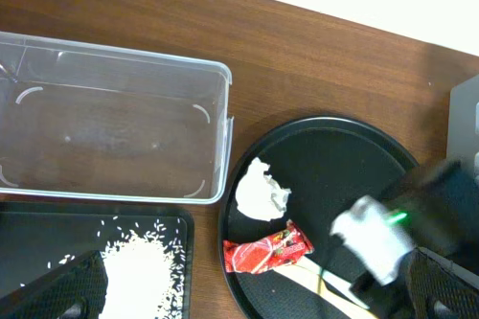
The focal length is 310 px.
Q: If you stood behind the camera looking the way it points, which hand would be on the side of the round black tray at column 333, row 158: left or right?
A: right
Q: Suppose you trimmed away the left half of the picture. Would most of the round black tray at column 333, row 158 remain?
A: yes
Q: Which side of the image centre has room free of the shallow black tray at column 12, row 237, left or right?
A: right
